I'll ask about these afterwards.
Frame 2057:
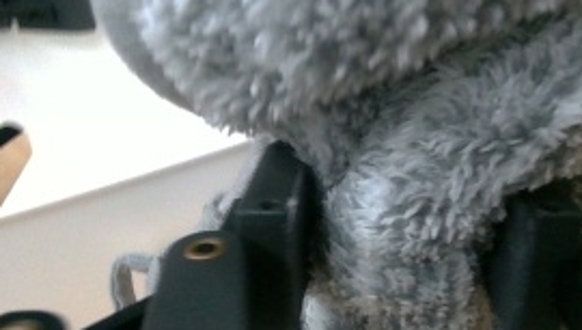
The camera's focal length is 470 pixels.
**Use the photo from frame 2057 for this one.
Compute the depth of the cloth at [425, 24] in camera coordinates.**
2.3 in.

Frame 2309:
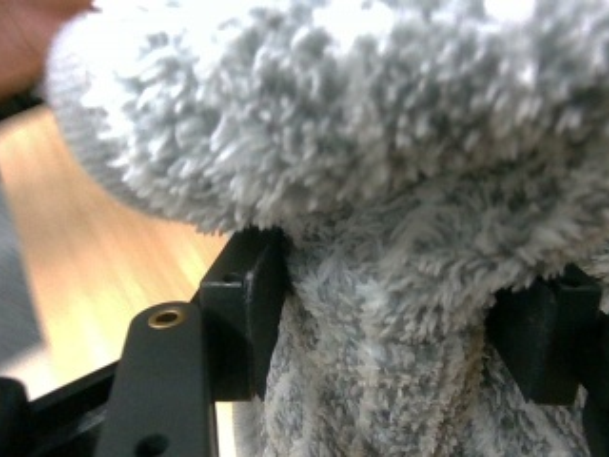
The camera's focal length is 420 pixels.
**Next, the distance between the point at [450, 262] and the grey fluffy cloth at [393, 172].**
0.9 in.

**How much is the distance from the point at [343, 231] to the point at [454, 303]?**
0.9 in.

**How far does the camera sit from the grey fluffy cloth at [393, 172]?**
2.2 in.

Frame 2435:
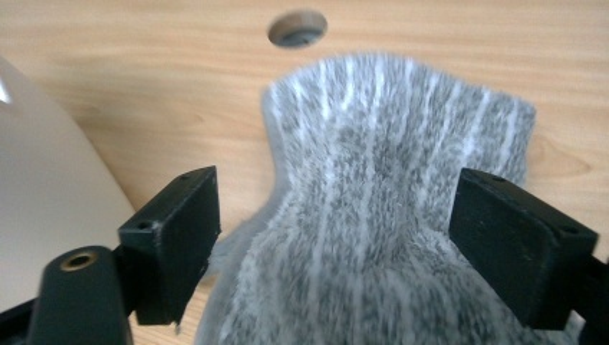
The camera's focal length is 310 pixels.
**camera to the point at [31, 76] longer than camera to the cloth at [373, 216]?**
Yes.

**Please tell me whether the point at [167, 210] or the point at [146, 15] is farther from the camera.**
The point at [146, 15].

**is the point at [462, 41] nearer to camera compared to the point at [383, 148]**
No.

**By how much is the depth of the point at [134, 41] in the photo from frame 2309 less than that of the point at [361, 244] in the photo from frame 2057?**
0.8 in.

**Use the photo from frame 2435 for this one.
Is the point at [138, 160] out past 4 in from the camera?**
Yes.

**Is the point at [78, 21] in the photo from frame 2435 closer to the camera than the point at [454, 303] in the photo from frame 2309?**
No.

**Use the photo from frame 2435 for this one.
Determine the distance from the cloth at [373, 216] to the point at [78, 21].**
14.9 in.

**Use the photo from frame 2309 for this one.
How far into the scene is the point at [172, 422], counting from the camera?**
2.1 in.

